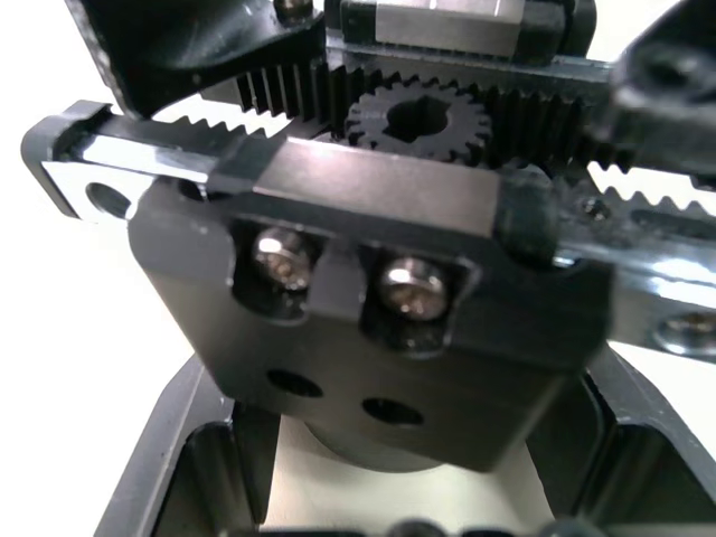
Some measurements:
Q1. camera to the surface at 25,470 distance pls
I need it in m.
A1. 0.080 m

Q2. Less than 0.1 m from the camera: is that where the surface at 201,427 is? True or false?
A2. true

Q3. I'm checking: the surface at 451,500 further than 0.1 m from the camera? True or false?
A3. false

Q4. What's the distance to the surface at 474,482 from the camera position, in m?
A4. 0.078 m

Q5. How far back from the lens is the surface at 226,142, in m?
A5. 0.049 m

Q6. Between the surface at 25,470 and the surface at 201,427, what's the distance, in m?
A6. 0.045 m

